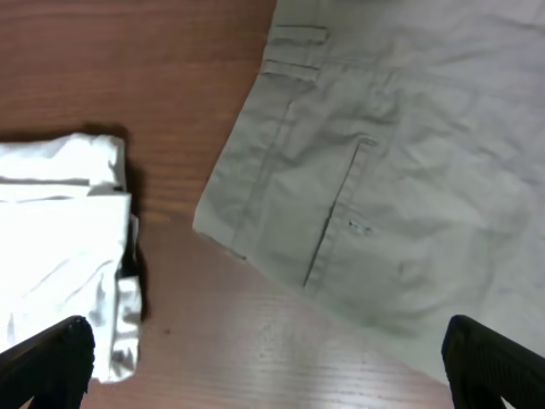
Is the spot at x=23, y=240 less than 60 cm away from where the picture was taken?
yes

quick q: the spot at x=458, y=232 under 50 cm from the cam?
yes

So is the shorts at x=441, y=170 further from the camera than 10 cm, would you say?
yes

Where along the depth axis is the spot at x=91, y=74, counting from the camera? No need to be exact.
Approximately 35 cm.

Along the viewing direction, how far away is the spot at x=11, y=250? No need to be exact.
Close to 31 cm.

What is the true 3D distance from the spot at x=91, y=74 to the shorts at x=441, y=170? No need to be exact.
Estimated: 33 cm.

